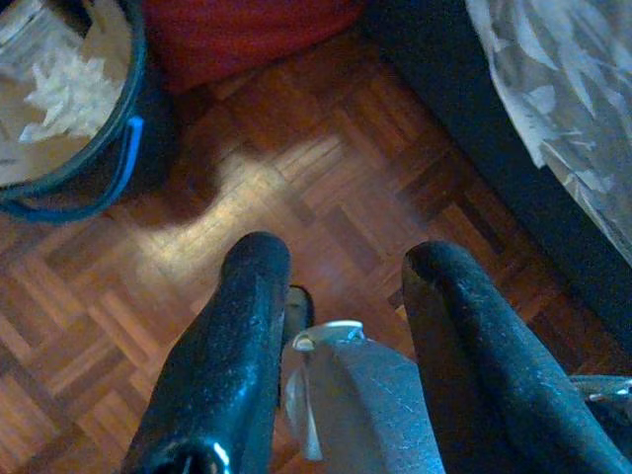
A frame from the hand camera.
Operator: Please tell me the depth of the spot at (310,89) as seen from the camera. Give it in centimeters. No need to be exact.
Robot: Its depth is about 64 cm.
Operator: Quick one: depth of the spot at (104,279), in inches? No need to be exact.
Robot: It's about 24 in away.
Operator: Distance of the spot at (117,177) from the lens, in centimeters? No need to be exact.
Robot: That's 39 cm.
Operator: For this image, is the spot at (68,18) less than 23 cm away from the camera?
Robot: no
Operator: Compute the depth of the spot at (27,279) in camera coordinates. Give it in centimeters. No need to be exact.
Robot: Around 61 cm.
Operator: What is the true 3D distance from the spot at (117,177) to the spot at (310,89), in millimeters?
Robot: Around 362 mm.
